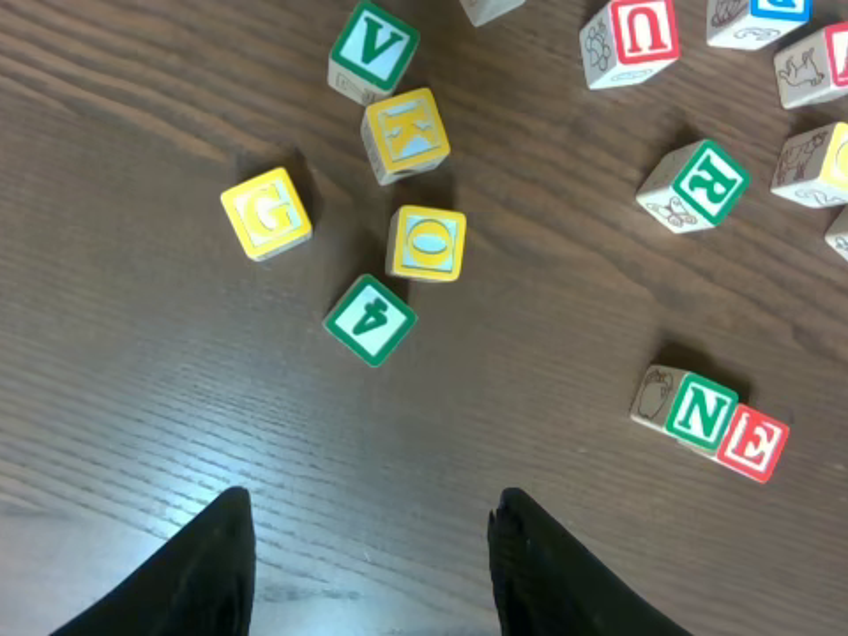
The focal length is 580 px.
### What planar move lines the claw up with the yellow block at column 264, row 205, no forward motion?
left by 4.3 cm, then up by 0.9 cm

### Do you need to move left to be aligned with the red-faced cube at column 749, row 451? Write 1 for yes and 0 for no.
0

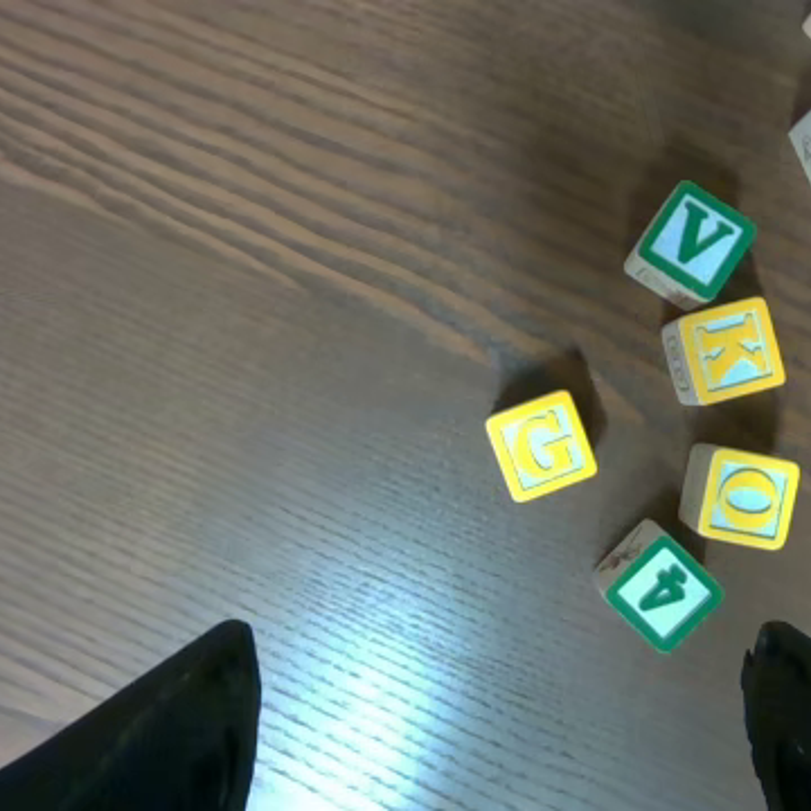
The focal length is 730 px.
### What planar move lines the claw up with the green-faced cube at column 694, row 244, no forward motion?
right by 6.6 cm, then up by 1.4 cm

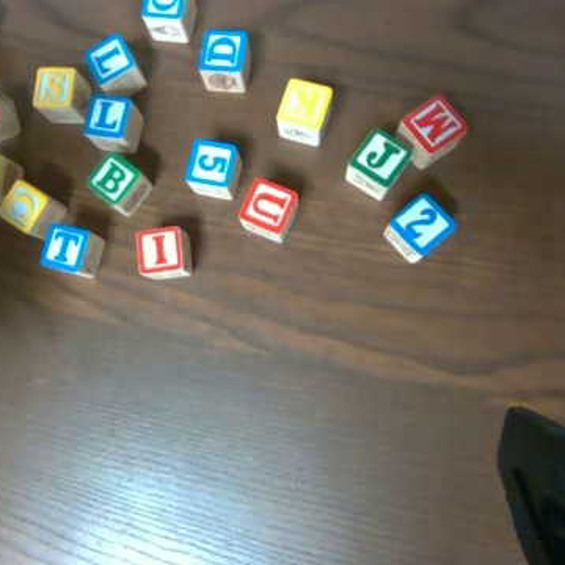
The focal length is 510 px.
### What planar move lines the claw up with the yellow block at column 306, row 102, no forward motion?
right by 5.3 cm, then up by 3.8 cm

